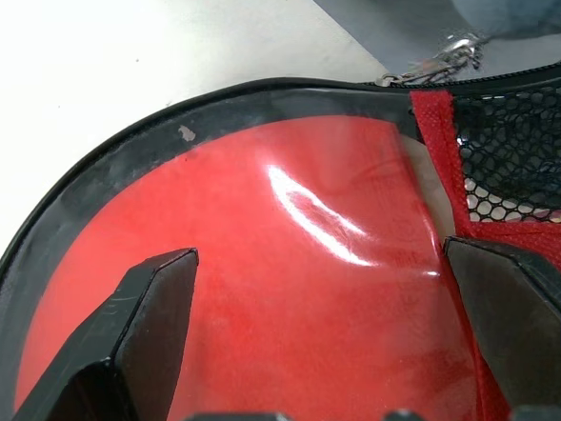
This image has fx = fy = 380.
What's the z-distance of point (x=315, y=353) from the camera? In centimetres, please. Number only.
10.4
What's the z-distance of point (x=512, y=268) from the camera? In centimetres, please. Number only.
7.6
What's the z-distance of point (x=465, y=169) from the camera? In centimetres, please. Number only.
11.3
